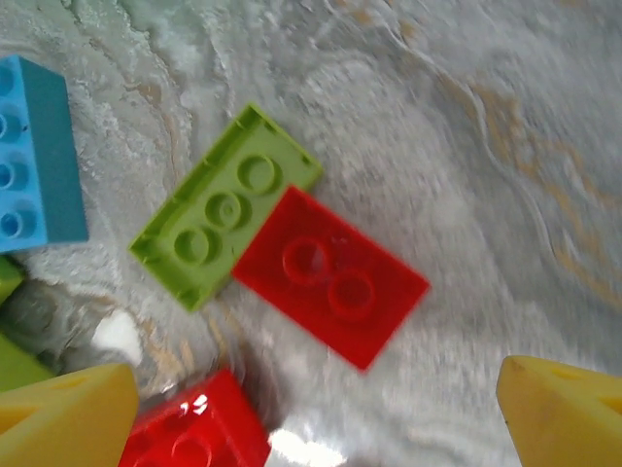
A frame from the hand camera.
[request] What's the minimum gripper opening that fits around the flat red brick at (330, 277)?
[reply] Around 31 mm, I'd say.
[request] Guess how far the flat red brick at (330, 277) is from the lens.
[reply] It's 108 mm away.
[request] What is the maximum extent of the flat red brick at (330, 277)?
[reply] Around 47 mm long.
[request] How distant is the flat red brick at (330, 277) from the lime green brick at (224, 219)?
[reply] ~42 mm
